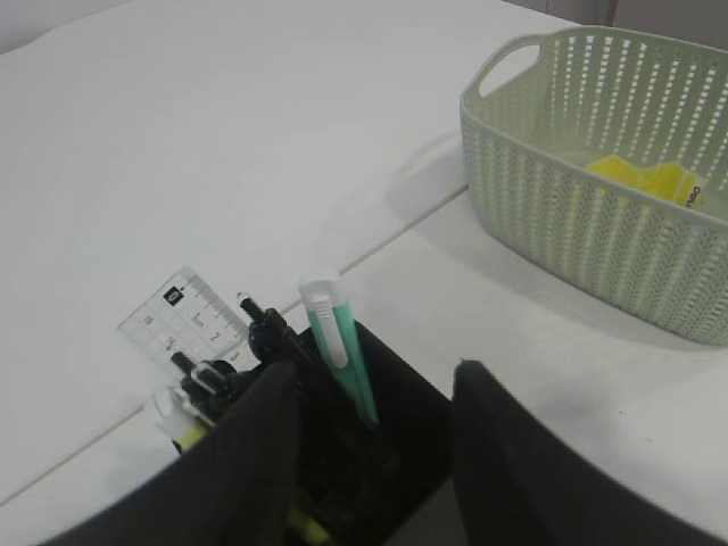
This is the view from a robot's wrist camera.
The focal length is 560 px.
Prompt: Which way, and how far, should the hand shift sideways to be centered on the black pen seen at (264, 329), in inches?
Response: 1.5 in left, roughly.

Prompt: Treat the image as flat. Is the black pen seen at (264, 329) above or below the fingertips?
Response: The black pen seen at (264, 329) appears above the fingertips in the image.

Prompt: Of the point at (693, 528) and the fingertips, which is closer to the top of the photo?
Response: The fingertips are nearer the top of the photo than the point at (693, 528).

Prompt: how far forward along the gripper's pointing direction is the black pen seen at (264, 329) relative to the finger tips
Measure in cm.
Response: Estimated 7.0 cm.

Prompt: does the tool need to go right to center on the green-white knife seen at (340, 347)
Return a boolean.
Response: false

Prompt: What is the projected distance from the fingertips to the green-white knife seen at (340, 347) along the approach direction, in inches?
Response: 3.0 in more.

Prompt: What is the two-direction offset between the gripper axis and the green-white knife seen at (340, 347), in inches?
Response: Go 0.5 in left and 1.1 in down.

